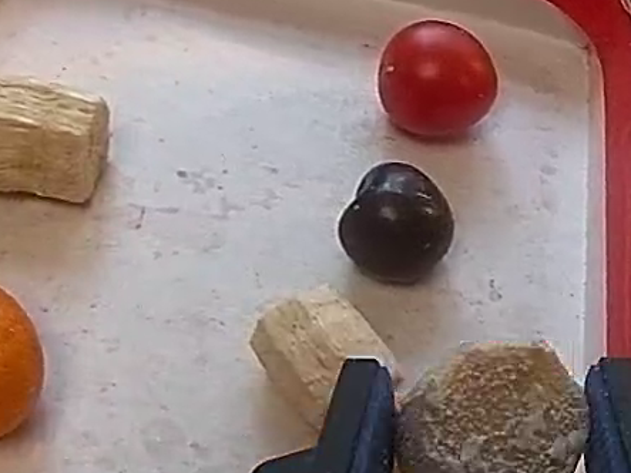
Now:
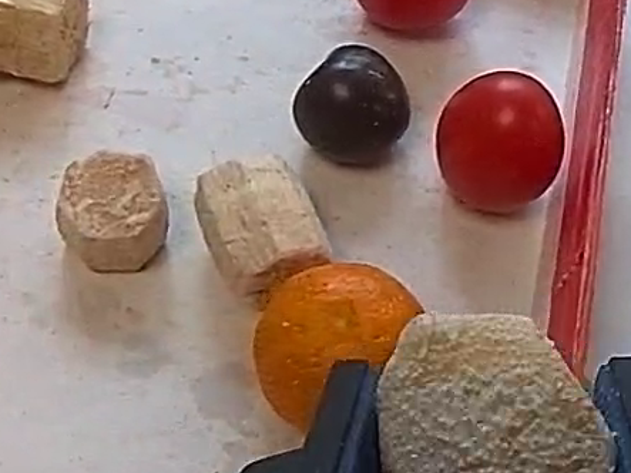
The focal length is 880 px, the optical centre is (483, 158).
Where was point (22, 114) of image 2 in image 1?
[50, 236]
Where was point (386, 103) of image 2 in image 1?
[432, 222]
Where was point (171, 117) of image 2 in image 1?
[208, 237]
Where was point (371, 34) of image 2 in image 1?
[399, 142]
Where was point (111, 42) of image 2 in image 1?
[134, 154]
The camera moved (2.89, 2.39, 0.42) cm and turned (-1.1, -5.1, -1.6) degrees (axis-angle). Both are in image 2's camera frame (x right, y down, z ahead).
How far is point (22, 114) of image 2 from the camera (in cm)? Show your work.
In image 1: (50, 236)
Lens distortion: too large to triangulate
Depth by eye ≈ 20.3 cm
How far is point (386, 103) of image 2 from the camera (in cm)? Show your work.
In image 1: (432, 222)
Lens distortion: small
With the camera's turn undone = (432, 222) rotated by (1.1, 5.1, 1.6) degrees = (509, 205)
Shift in x = 509 - 386 = 123 px
Pixels from centre = 509 - 483 = 26 px
Depth = (focal length × move right - pixels from centre × move ahead) / shift = (880 × 2.89 - 26 × 0.42) / 123 = (2543.2 - 10.92) / 123 = 2532.28 / 123 = 20.6 cm
